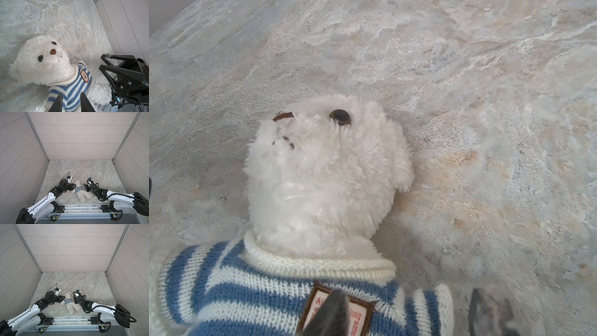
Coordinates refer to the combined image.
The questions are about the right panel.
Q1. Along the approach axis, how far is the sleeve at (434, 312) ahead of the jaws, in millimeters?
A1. Roughly 39 millimeters

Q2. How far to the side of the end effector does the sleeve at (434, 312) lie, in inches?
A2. 0.7 inches to the right

